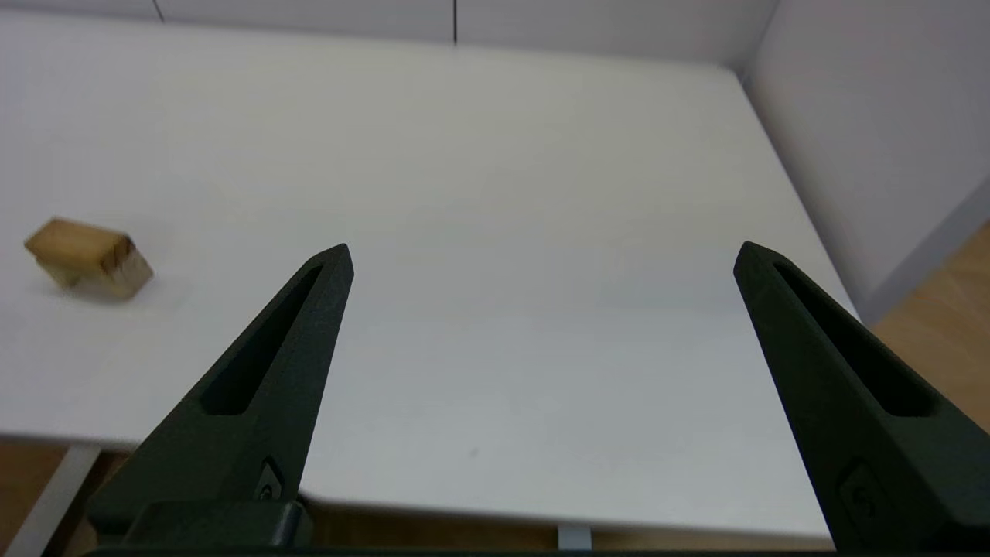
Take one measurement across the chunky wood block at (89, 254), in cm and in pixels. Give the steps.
Actual size ≈ 3.9 cm
Opposite edges: (84, 278), (96, 226)
Apparent size = √((96 − 84)² + (278 − 226)²) = 53 px
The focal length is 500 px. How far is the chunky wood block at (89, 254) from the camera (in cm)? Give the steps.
Depth = focal length × actual size / apparent size = 500 × 3.9 / 53 = 36.8 cm
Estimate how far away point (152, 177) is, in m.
0.464
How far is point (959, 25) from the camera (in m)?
0.348
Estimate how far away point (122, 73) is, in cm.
58.5
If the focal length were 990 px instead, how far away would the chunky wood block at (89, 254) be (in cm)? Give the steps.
Depth = focal length × actual size / apparent size = 990 × 3.9 / 53 = 72.8 cm
